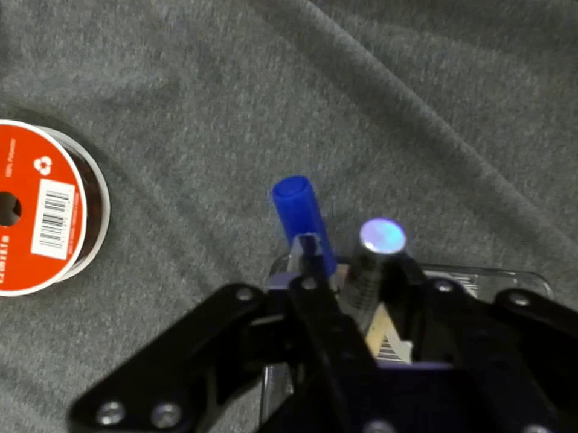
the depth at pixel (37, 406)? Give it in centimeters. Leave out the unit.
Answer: 29.2
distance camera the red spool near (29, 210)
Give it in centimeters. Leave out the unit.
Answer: 25.3
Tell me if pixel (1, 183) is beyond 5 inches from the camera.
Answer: yes
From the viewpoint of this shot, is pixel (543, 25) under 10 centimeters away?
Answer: no
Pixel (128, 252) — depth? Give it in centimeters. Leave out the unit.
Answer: 27.9
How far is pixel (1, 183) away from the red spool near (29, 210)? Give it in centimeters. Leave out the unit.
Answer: 2.2
